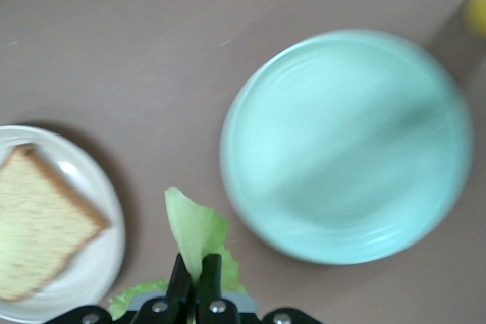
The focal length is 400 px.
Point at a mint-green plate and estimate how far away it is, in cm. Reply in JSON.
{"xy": [344, 152], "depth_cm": 34.9}
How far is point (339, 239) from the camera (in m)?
0.354
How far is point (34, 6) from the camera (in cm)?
36.8
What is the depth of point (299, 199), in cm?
35.8
